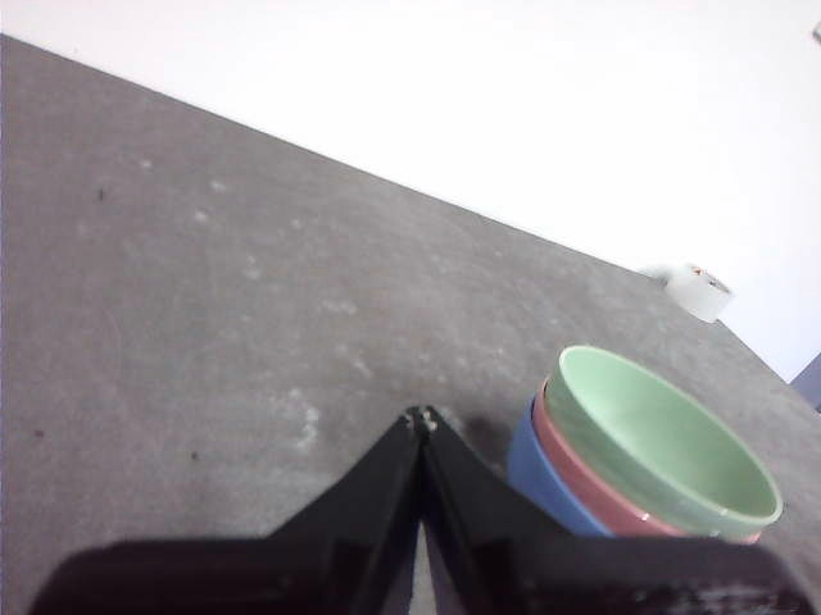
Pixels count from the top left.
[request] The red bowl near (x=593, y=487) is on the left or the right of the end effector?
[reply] Right, I think.
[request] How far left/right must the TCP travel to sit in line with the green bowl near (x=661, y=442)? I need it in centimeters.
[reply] That's 17.5cm to the right.
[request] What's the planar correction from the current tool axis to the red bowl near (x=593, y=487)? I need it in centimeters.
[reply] It's 9.2cm to the right and 12.6cm down in the gripper's frame.
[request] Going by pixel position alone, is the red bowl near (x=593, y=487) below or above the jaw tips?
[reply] In the camera image, the red bowl near (x=593, y=487) is below the jaw tips.
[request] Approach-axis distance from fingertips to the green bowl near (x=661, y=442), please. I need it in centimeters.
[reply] About 24.9cm, forward only.
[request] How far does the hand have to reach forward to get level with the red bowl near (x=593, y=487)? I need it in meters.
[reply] I'd say 0.143m.
